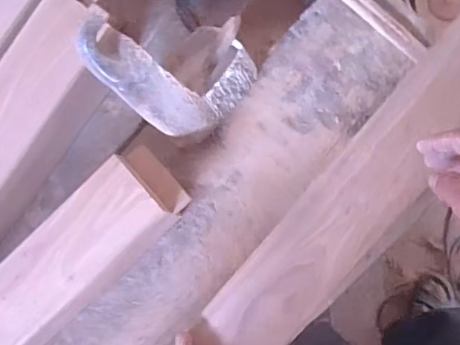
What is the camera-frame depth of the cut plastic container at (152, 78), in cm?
58.5
